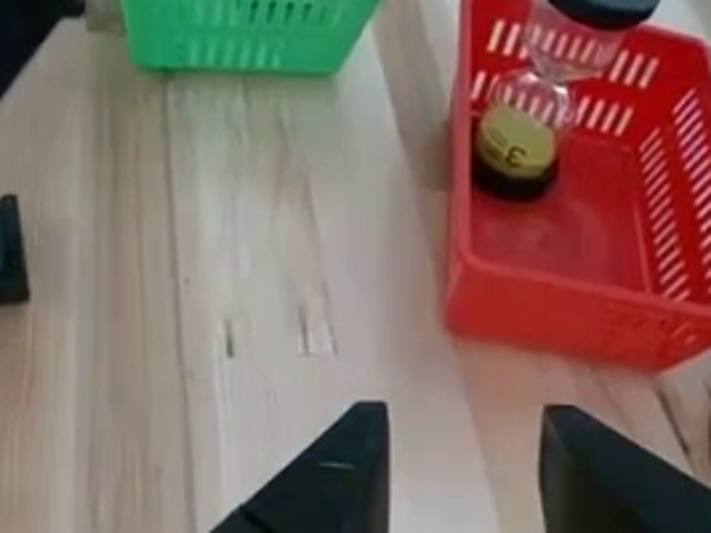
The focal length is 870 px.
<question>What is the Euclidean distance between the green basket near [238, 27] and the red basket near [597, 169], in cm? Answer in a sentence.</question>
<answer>The distance from the green basket near [238, 27] to the red basket near [597, 169] is 17.1 cm.</answer>
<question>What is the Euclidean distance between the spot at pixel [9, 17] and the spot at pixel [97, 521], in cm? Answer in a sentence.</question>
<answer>The distance from the spot at pixel [9, 17] to the spot at pixel [97, 521] is 14.0 cm.</answer>
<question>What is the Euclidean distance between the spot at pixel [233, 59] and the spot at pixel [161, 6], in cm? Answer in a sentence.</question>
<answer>The distance from the spot at pixel [233, 59] to the spot at pixel [161, 6] is 4.5 cm.</answer>
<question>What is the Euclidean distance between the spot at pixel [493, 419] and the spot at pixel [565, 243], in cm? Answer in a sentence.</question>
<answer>The distance from the spot at pixel [493, 419] to the spot at pixel [565, 243] is 9.5 cm.</answer>
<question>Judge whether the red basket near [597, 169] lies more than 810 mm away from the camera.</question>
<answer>no</answer>
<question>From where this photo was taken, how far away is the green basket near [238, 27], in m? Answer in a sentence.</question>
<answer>The estimated depth of the green basket near [238, 27] from the camera is 0.356 m.</answer>
